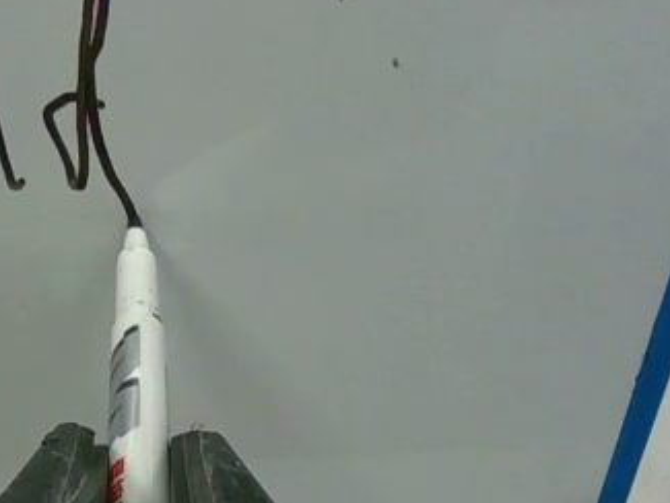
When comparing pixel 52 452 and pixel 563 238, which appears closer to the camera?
pixel 52 452

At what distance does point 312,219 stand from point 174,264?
33 millimetres

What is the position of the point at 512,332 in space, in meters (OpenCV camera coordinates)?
(0.035, 0.017, 0.191)

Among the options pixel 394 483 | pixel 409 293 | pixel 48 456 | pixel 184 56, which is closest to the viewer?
pixel 48 456

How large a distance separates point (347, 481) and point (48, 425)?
0.079 meters

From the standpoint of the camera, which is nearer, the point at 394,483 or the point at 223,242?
the point at 223,242

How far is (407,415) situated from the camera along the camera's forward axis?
0.206m

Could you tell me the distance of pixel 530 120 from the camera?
0.553 ft

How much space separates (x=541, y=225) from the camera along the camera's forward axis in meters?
0.178

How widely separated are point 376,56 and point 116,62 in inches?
1.92

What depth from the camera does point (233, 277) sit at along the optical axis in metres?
0.193

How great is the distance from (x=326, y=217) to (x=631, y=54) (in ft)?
0.195

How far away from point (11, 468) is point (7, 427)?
0.054 ft

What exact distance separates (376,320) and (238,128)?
5.0 cm

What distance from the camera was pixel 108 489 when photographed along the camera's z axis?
120 mm

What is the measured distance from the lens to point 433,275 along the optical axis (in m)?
0.186

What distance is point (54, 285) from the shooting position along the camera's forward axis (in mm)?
200

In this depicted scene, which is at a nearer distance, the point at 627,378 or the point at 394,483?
the point at 627,378

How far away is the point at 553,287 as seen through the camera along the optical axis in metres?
0.185

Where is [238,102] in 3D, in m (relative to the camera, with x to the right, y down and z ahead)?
(-0.019, -0.028, 0.173)

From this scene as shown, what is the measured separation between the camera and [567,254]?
0.594 feet

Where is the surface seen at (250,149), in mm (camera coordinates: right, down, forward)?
(-17, -20, 177)

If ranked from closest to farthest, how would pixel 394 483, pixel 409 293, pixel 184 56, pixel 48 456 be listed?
pixel 48 456 < pixel 184 56 < pixel 409 293 < pixel 394 483
